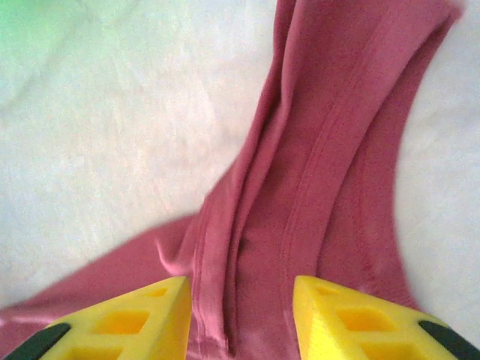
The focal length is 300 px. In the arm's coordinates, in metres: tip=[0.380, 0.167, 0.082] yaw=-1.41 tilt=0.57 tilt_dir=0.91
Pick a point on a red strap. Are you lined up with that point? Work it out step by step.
Red strap: at (330, 150)
Spot straight below the gripper: (292, 240)
Offset right in the picture ≈ 0.019 m
Offset up in the picture ≈ 0.047 m
Picture right, in the arm's axes = (cos(yaw), sin(yaw)) = (cos(-1.41), sin(-1.41)) = (0.160, -0.987)
Picture up, in the arm's axes = (-sin(yaw), cos(yaw)) = (0.987, 0.160)
Move = offset right × picture right + offset up × picture up = 0.019 × (0.160, -0.987) + 0.047 × (0.987, 0.160) = (0.049, -0.011) m
Target = tip + move = (0.380, 0.167) + (0.049, -0.011) = (0.429, 0.156) m
Length of the move = √(0.049² + (-0.011)²) = 0.050 m
Lined up (within 0.02 m)? 0.050 ≥ 0.02, so no
